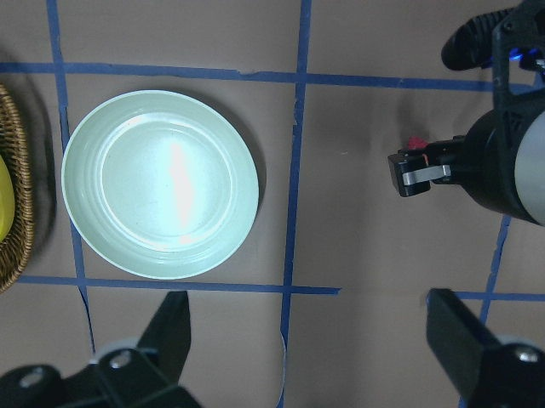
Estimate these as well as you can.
Question: Which side would I find the plate at pixel (159, 176) on relative to my fingers, left or right?
Answer: Easy: left.

Question: What's the forward offset of the plate at pixel (159, 176) from the fingertips along the tool axis? Report lengths in millimeters.
Answer: Estimated 265 millimetres.

